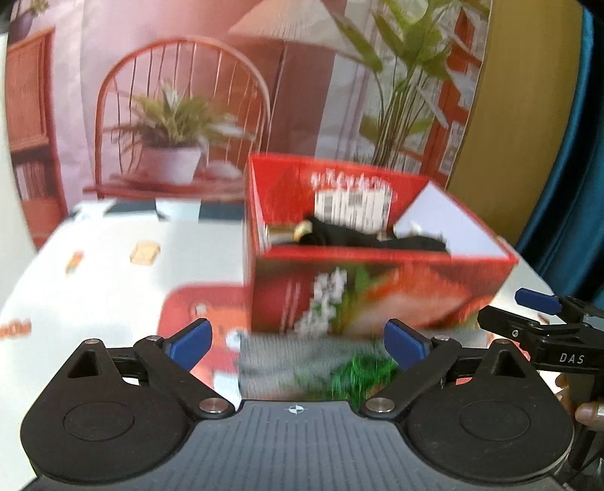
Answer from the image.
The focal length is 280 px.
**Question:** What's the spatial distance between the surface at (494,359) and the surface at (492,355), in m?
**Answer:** 0.003 meters

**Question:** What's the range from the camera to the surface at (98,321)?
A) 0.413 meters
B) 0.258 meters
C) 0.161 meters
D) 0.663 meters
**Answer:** B

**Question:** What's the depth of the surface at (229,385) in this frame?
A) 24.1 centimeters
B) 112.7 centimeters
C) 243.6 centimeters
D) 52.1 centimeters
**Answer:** A

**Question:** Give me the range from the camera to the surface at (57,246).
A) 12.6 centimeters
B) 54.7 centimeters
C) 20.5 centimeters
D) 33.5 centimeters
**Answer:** D

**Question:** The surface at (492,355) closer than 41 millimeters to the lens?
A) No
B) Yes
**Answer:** A

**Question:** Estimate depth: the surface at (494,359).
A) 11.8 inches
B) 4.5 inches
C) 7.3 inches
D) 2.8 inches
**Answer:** D

